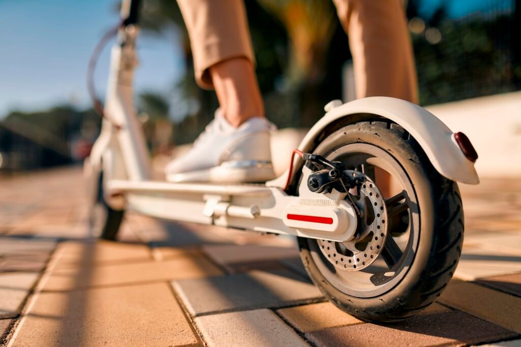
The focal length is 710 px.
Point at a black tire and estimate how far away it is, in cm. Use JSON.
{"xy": [430, 229], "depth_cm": 82.9}
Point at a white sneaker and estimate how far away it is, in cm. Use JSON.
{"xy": [228, 153], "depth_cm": 112.0}
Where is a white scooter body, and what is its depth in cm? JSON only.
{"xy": [240, 197], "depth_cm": 108.4}
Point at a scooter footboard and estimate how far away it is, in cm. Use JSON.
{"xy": [241, 207], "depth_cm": 106.6}
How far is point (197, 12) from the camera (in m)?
1.151
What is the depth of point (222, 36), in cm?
113.6
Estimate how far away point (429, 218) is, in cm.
83.1
